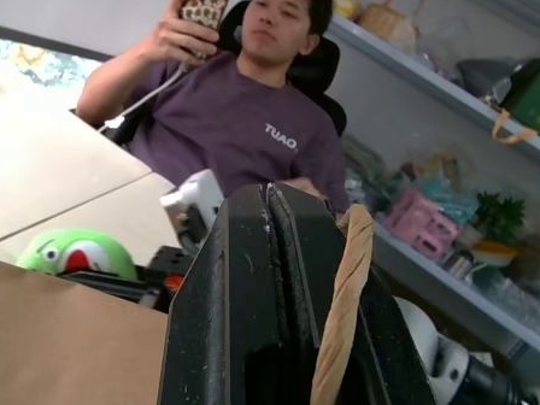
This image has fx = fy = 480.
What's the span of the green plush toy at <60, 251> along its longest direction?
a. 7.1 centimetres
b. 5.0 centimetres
a.
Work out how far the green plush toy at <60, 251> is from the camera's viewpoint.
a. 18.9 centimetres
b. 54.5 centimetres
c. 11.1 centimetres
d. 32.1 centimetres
d.
